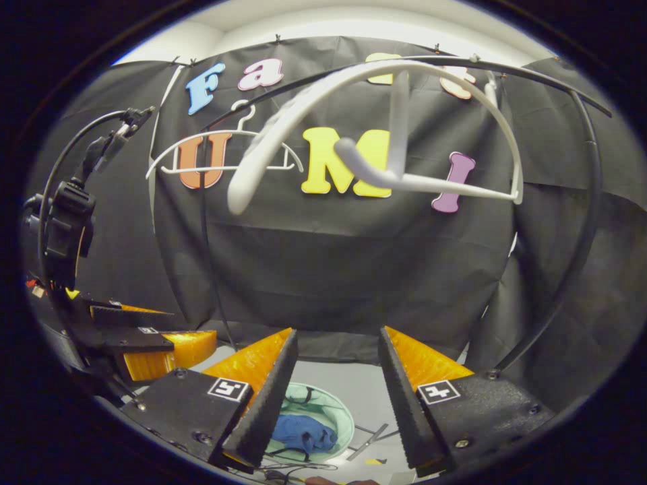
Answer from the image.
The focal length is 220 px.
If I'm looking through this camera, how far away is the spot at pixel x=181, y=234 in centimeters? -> Around 89.7 cm
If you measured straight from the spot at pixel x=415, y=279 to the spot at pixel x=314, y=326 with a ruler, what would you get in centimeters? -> Around 56.9 cm
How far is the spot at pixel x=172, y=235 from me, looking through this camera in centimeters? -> Around 90.0 cm
